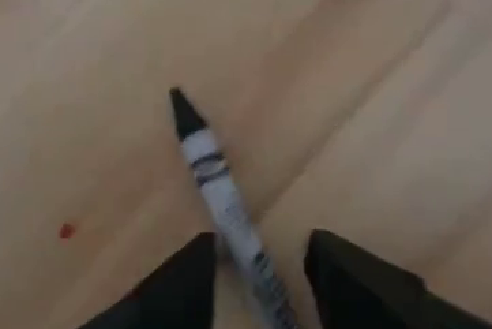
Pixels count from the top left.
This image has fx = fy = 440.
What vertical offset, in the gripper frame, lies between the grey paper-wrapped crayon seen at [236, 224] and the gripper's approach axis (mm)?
13mm up.
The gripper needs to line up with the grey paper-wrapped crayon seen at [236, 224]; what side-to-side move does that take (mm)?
9mm left.
